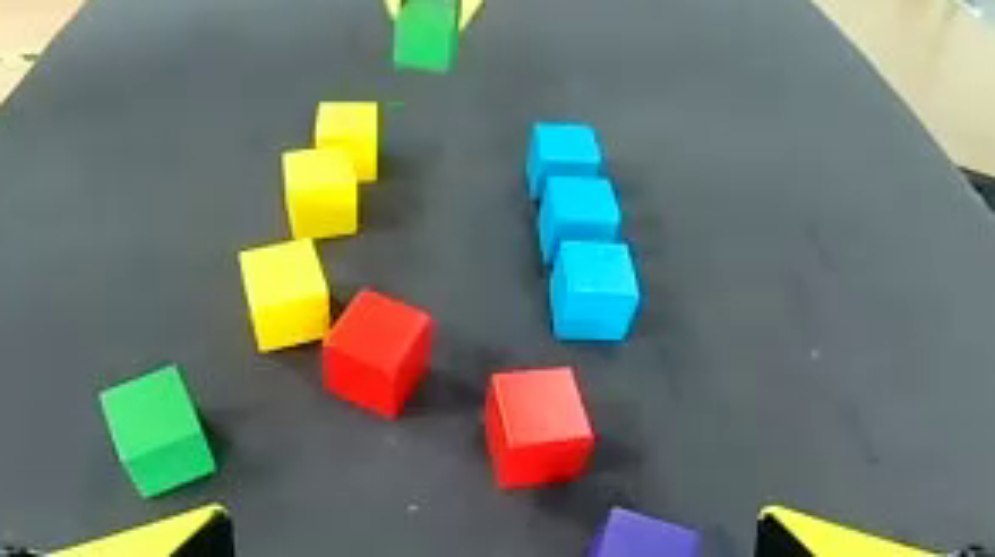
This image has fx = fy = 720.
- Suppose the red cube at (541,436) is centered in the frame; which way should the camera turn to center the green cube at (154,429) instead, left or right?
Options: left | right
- left
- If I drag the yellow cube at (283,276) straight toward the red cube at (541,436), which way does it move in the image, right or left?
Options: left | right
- right
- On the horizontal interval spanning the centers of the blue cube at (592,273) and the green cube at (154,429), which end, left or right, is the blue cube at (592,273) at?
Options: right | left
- right
